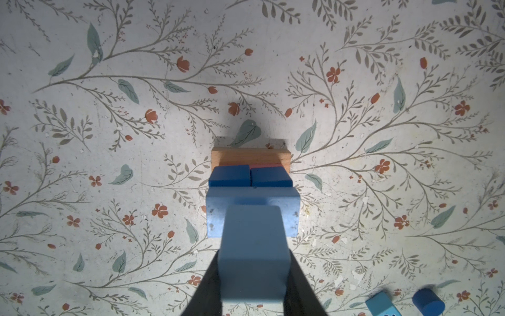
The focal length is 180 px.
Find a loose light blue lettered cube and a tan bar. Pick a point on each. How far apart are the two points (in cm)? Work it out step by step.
Loose light blue lettered cube: pixel (382, 305), depth ≈ 22.9 cm
Tan bar: pixel (250, 155), depth ≈ 16.6 cm
Difference in the image plane ≈ 24.8 cm
Depth difference = 22.9 - 16.6 = 6.3 cm
Straight-line distance = sqrt(difference in the image plane^2 + depth difference^2) = sqrt(24.8^2 + 6.3^2) = 25.6 cm
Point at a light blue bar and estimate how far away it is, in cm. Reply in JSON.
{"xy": [292, 213], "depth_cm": 11.6}
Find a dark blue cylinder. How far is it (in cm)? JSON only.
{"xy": [428, 302], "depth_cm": 23.0}
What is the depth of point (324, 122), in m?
0.176
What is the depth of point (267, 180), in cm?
12.8
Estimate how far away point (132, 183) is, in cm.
18.3
